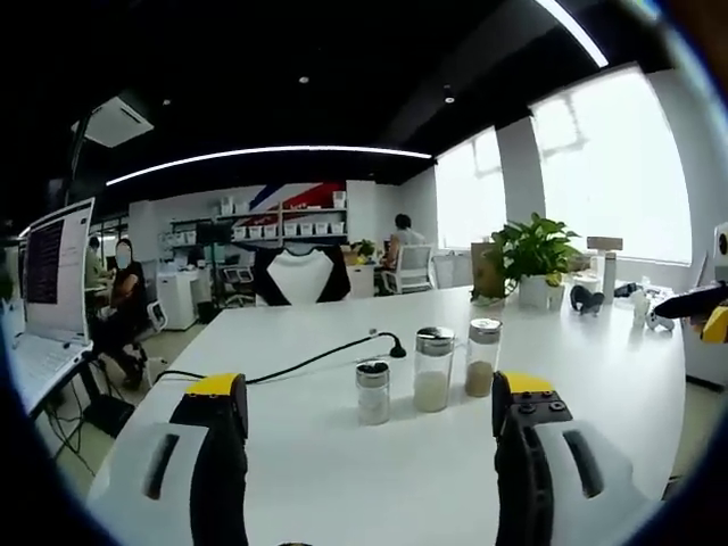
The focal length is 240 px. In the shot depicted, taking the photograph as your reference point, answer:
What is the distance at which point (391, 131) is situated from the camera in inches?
130.37

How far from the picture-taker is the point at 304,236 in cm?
474.7

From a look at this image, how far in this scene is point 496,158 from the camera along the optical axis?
105.24 inches

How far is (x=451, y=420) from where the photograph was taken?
10.95 inches

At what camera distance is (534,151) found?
2009 mm

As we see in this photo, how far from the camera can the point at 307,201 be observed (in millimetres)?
4822

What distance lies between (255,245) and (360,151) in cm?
282.4

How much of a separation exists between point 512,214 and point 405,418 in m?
2.925

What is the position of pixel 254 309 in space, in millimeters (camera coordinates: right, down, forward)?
(-491, 165, 910)

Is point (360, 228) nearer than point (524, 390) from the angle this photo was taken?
No

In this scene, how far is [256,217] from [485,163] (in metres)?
4.344

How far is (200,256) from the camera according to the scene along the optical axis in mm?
4104

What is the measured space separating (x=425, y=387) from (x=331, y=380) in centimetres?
18.8

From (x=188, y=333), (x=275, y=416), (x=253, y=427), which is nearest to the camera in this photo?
(x=253, y=427)

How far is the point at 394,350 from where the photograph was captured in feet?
1.641

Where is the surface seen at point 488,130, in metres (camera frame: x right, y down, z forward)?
(1.622, -1.944, 2.617)

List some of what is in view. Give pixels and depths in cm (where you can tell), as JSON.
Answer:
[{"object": "tall jar", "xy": [433, 370], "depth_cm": 29.8}, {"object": "potted plant", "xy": [535, 256], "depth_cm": 73.8}, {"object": "black cable", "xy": [287, 371]}, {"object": "white table", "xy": [592, 377]}, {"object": "short jar", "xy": [372, 393], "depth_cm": 27.8}]

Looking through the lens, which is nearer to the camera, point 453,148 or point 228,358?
point 228,358
